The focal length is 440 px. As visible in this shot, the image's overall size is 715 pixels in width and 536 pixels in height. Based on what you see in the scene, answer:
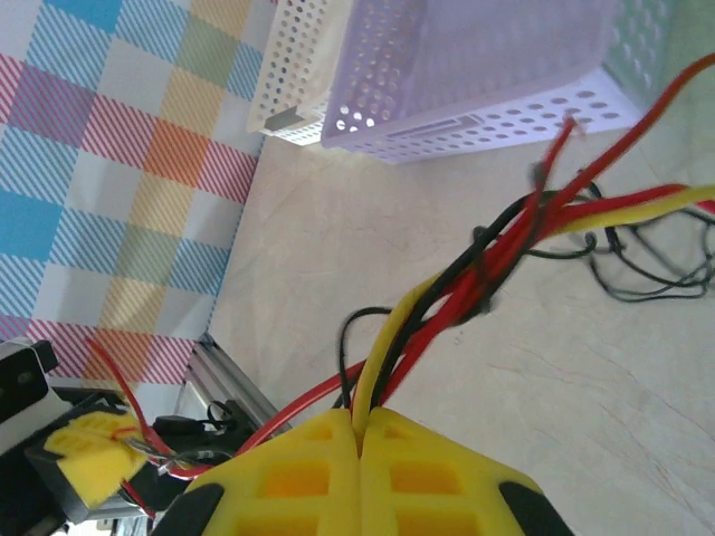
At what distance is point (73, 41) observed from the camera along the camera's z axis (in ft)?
2.02

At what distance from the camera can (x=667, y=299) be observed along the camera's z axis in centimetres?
23.1

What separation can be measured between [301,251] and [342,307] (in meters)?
0.13

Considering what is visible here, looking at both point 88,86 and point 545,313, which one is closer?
point 545,313

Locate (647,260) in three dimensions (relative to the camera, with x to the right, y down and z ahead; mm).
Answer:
(165, -5, 243)

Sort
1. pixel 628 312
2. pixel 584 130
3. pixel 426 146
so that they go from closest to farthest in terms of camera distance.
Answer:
pixel 628 312
pixel 584 130
pixel 426 146

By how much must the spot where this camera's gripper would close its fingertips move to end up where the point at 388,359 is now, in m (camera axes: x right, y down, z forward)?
(0.006, -0.016, 0.002)

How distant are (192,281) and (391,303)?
48.7 centimetres

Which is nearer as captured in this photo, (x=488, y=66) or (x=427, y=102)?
(x=488, y=66)

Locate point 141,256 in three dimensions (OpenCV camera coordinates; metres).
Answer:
(-0.346, -0.022, 0.716)

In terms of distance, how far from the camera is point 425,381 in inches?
13.78

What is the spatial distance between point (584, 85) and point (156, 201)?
0.66 meters

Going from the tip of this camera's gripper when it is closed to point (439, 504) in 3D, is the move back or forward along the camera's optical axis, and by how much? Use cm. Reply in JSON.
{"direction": "back", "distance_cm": 3.4}

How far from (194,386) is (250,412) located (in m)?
0.22

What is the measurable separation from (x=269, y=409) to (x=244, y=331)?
14.4 centimetres

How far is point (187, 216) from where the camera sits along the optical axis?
2.446 ft

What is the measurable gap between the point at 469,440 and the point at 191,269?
23.56 inches

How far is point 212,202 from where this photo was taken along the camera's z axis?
766mm

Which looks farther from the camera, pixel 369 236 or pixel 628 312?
pixel 369 236

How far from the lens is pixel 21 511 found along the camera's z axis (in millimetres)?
274

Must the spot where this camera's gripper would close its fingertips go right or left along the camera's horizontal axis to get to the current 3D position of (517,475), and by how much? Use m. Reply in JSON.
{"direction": "right", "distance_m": 0.023}

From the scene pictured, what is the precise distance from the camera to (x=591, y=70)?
205mm

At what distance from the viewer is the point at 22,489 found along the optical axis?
0.907ft

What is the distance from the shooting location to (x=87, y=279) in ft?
2.23

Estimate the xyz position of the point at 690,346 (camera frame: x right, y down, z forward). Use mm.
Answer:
(170, 39, 219)

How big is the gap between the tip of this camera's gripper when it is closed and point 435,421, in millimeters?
261

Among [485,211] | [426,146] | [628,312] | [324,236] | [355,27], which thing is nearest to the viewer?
[628,312]
